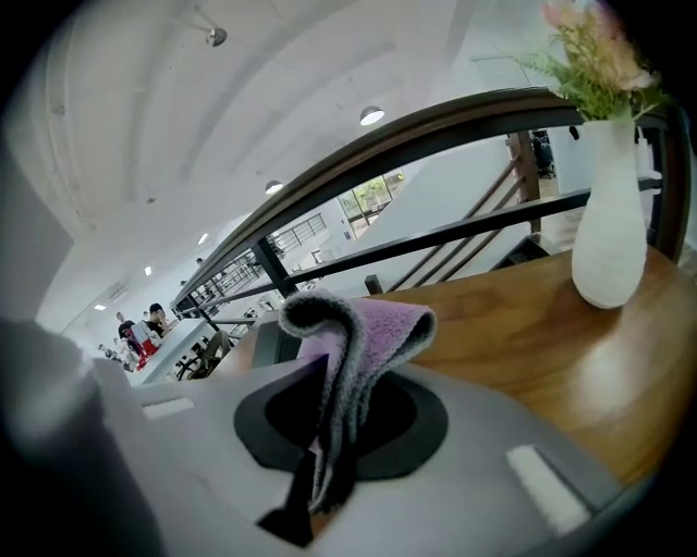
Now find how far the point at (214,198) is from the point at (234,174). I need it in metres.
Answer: 1.06 meters
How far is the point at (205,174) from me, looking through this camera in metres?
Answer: 3.59 meters
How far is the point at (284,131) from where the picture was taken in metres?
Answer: 3.91 meters
